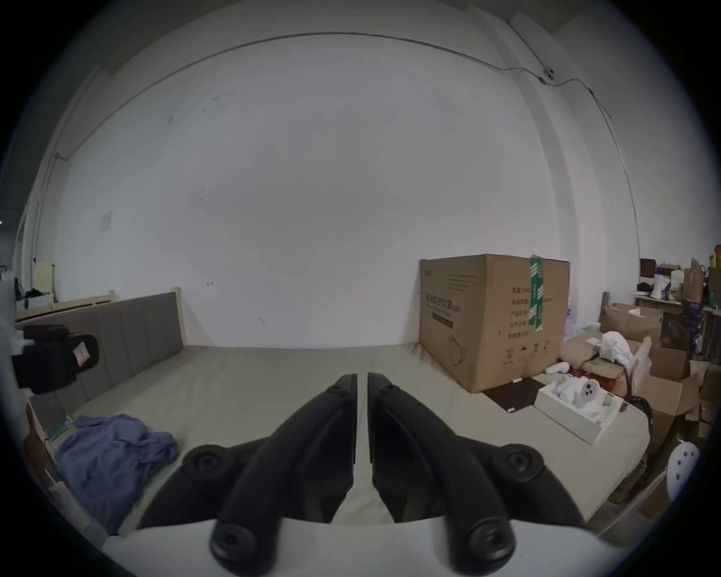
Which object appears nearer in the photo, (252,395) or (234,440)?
(234,440)

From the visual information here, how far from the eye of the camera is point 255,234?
43.16 inches

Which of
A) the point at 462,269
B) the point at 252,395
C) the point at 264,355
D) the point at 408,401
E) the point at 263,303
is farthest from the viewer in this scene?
the point at 263,303

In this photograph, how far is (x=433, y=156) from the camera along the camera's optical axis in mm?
1132

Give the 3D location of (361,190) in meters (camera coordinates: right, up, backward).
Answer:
(0.006, 0.558, -1.130)

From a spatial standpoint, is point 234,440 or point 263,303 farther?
point 263,303

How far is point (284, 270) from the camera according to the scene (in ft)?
3.715

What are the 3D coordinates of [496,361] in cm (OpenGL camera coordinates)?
(48.9, -26.1, -63.9)

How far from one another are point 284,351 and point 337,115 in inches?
58.22

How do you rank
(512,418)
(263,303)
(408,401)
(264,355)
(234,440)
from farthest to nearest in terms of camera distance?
(263,303)
(264,355)
(512,418)
(234,440)
(408,401)

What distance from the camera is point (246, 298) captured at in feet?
3.673

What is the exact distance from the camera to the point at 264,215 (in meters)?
1.091

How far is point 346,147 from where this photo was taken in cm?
109.2

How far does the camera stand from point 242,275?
1.107 metres

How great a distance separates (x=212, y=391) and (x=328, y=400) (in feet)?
2.765

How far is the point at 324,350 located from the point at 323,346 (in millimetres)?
46

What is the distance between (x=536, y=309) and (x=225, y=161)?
1.814m

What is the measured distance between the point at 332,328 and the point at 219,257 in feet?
2.643

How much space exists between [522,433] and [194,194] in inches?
76.37

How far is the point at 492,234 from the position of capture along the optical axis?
122.6cm

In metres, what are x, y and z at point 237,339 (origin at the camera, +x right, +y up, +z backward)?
(-0.743, -0.304, -1.128)

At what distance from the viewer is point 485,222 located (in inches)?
47.67
